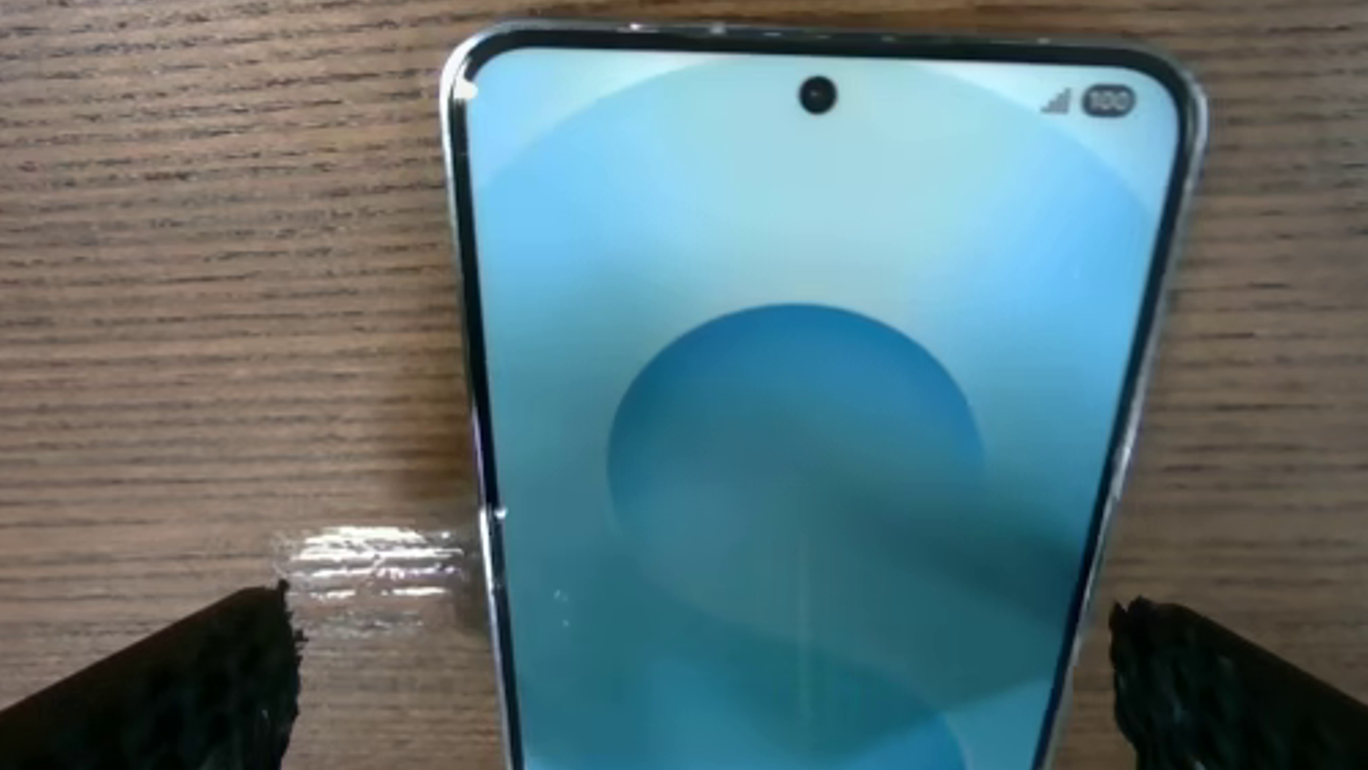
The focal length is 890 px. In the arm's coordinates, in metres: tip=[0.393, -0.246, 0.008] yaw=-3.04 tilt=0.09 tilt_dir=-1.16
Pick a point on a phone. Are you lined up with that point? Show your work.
Phone: pixel (823, 383)
Spot straight below the gripper: (719, 574)
Gap right in the picture ≈ 0.012 m
Gap up in the picture ≈ 0.025 m
Picture right, in the arm's axes = (cos(yaw), sin(yaw)) = (cos(-3.04), sin(-3.04)) = (-0.995, -0.101)
Picture up, in the arm's axes = (-sin(yaw), cos(yaw)) = (0.101, -0.995)
Move = gap right × picture right + gap up × picture up = 0.012 × (-0.995, -0.101) + 0.025 × (0.101, -0.995) = (-0.009, -0.026) m
Goal = tip + move = (0.393, -0.246) + (-0.009, -0.026) = (0.384, -0.272) m
Length of the move = √((-0.009)² + (-0.026)²) = 0.028 m
Lined up (within 0.02 m)? 0.028 ≥ 0.02, so no
